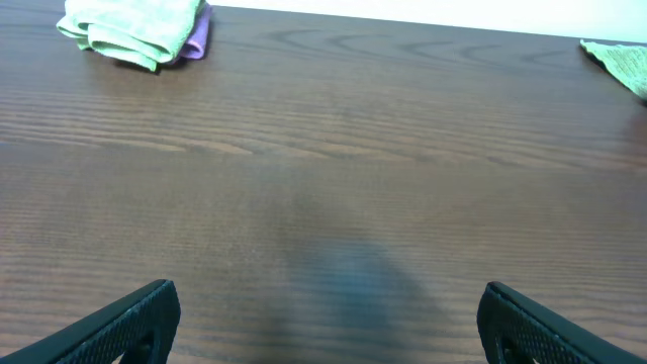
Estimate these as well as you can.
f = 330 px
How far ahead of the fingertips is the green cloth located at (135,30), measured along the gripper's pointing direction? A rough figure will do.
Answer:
The green cloth located at (135,30): 32 centimeters.
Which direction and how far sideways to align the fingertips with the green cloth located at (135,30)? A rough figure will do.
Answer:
It comes to 21 centimeters to the left.
